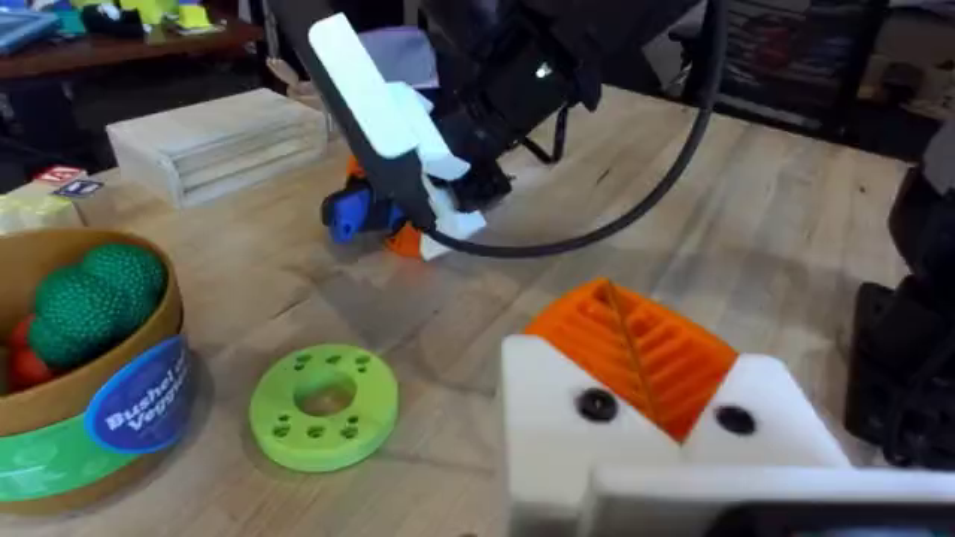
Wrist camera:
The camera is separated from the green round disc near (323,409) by 0.343 m.
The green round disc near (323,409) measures 0.087 m across.
